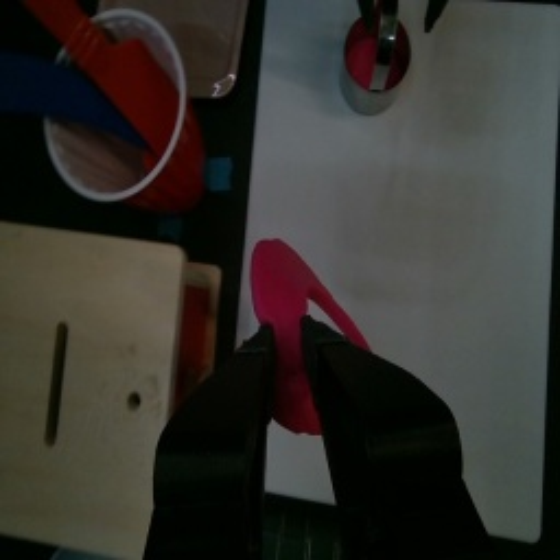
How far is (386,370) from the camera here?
0.305 feet

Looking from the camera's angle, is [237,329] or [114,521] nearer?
[114,521]

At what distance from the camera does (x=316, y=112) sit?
0.34 meters

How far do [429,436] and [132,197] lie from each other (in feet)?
0.79

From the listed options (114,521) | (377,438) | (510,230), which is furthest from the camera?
(510,230)

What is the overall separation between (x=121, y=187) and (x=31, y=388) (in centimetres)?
12.6

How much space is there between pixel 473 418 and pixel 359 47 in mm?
279

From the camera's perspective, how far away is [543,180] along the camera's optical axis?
321 mm

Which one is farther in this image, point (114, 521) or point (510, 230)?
point (510, 230)

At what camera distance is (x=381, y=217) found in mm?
328

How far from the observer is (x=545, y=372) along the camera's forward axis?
31.2cm

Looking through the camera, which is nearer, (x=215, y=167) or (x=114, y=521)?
(x=114, y=521)

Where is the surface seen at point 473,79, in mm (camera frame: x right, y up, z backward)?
(187, 150, -330)

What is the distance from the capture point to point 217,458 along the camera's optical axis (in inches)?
2.77

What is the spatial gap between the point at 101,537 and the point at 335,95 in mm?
334

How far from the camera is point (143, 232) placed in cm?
34.0

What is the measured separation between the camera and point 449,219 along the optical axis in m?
0.32

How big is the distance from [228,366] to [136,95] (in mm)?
216

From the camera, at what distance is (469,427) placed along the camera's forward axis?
31.2 centimetres

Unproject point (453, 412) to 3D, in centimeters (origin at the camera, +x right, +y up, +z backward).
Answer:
(15.9, -8.8, -31.4)

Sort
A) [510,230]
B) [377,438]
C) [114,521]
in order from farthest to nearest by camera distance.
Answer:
[510,230], [114,521], [377,438]

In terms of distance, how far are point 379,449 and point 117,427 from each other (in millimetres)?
199

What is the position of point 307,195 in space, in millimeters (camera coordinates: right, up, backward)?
(24, 65, -334)
